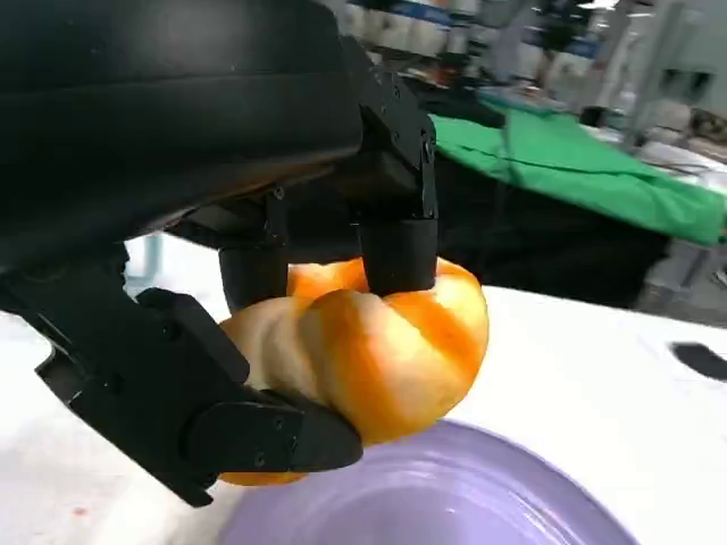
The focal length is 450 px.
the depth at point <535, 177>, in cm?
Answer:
63.3 cm
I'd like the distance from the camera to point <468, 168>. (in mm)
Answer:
636 mm
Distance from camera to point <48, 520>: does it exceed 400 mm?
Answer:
Nope
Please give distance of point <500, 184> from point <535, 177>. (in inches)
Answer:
2.0 in
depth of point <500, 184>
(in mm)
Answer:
638 mm
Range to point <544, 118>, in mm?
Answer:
1096 mm
